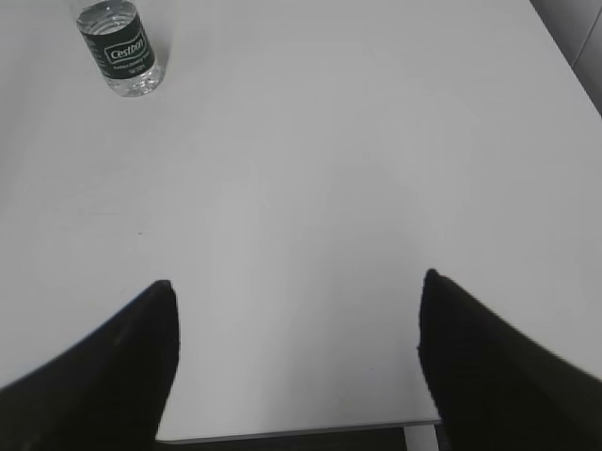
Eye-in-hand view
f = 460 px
Say how far the tool tip is from the bottle at (x=109, y=23). 41.8 centimetres
